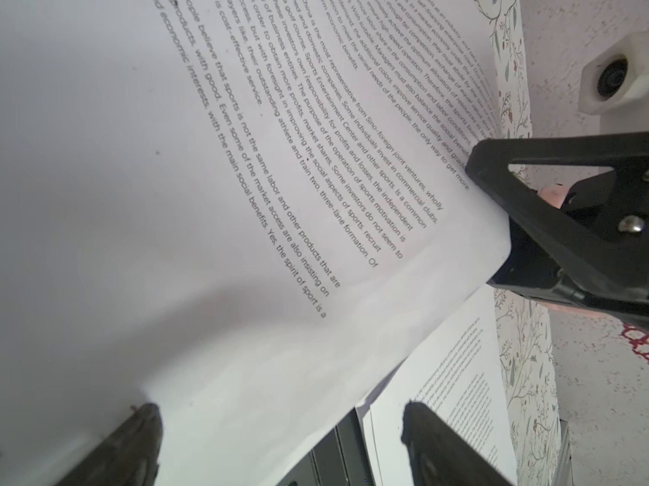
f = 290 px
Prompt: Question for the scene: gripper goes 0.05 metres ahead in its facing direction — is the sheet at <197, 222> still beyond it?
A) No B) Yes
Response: A

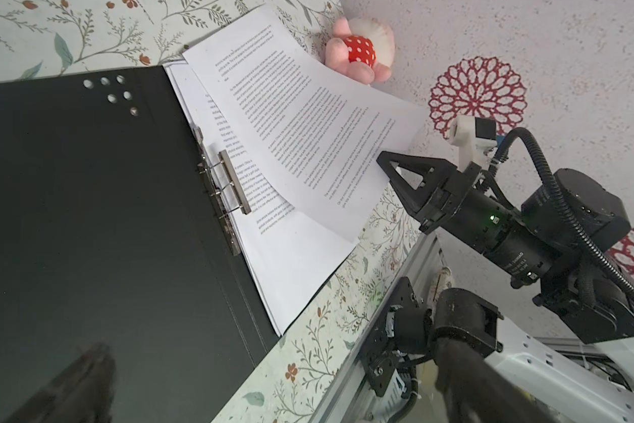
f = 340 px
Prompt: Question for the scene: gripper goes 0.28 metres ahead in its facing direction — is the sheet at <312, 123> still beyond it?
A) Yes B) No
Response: A

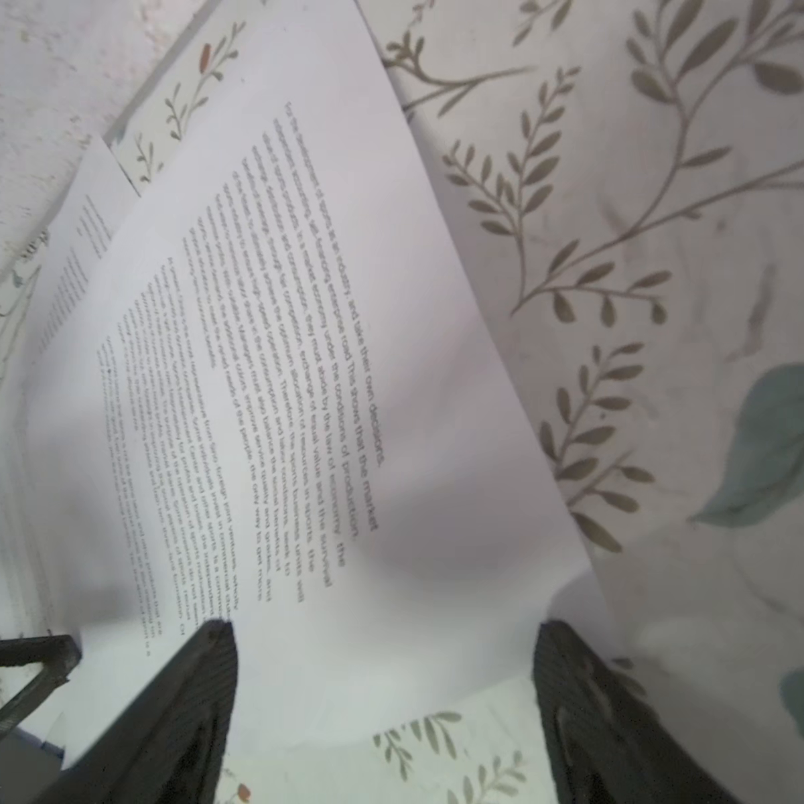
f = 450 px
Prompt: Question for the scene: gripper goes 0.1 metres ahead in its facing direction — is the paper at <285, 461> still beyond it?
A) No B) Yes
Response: A

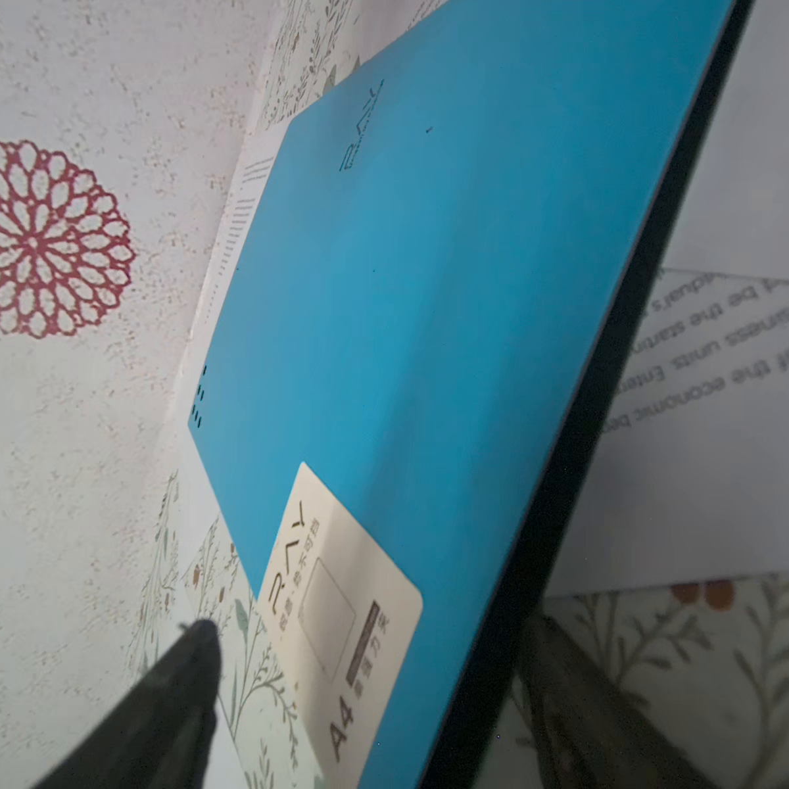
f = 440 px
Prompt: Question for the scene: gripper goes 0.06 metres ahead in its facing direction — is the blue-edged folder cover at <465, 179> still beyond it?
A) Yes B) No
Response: A

